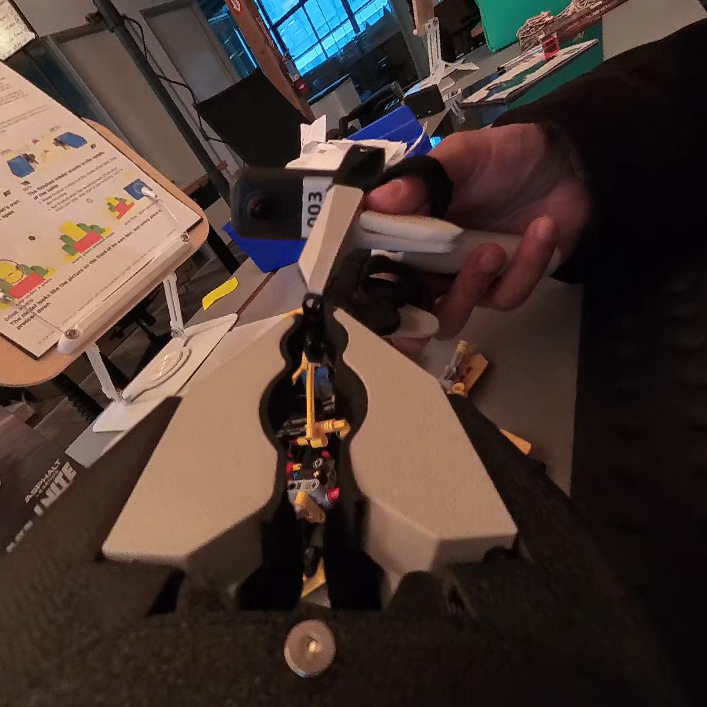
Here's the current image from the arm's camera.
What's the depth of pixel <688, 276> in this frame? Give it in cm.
23.2
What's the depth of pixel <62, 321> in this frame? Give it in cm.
42.2
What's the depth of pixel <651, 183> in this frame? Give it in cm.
22.6
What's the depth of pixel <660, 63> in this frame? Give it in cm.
22.1
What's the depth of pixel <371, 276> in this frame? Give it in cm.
22.0
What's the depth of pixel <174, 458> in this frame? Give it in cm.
7.7
